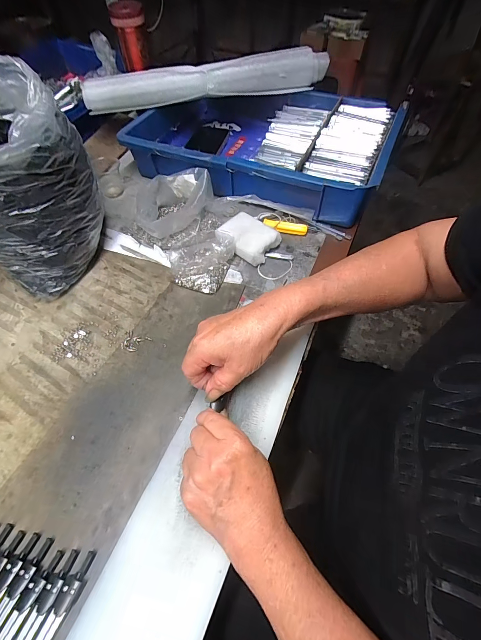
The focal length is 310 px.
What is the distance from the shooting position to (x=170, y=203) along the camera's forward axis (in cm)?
51.6

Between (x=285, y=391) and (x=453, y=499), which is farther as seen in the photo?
(x=285, y=391)

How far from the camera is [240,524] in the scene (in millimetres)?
234

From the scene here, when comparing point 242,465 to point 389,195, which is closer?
point 242,465

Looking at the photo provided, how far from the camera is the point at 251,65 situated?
1.728 ft

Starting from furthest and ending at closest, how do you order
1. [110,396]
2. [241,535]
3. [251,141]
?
1. [251,141]
2. [110,396]
3. [241,535]

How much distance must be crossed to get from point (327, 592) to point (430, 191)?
1765 millimetres

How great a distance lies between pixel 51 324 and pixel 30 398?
97 mm

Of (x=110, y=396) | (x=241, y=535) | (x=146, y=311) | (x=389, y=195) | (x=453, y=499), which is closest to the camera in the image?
(x=453, y=499)

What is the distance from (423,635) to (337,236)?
1.401 ft

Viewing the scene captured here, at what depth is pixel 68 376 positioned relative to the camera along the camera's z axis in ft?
1.17

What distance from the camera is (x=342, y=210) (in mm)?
456

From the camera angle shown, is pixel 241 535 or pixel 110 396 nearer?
pixel 241 535

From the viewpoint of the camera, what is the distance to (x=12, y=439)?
0.32 metres

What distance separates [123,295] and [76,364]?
108mm

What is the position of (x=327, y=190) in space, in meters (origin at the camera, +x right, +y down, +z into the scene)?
(0.122, -0.182, 0.432)

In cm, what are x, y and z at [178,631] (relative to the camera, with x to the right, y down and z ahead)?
(-4.7, 23.5, 23.1)

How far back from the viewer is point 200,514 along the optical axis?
240mm

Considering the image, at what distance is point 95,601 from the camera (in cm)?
24.2

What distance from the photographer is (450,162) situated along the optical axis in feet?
5.02

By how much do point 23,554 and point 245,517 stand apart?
0.637 feet

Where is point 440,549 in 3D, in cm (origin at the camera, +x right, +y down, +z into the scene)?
(11.5, 13.1, 17.6)

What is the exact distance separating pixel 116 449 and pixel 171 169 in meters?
0.44
